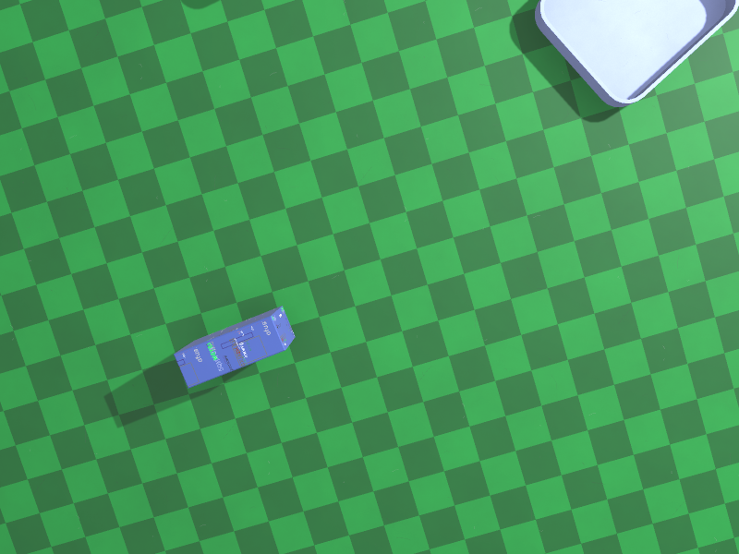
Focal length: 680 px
[request] The box at (235,347) and the surface at (674,302): distance? Tell me briefly.
[reply] The distance from the box at (235,347) to the surface at (674,302) is 38.1 centimeters.
[request] Checking: how far is the surface at (674,302) from my camera right now? Tell me briefly.
[reply] The surface at (674,302) appears at a camera distance of 59.8 centimeters.
[request] I need to know if the box at (235,347) is closer than 30 centimeters to the camera.
[reply] No
[request] Distance from the surface at (712,9) to the surface at (272,259)? Tell me briefly.
[reply] Going straight from the surface at (272,259) to the surface at (712,9) covers 43.0 centimeters.
[request] Let me know the depth of the surface at (712,9). Tell me briefly.
[reply] The range from the camera to the surface at (712,9) is 57.3 centimeters.
[request] For this image, determine the depth of the surface at (15,343). Tell me briefly.
[reply] Seen from the camera, the surface at (15,343) lies at a depth of 61.2 centimeters.
[request] how far away is the surface at (623,418) from the surface at (15,343)
Tell me briefly.
[reply] The Euclidean distance from the surface at (15,343) to the surface at (623,418) measures 54.8 centimeters.
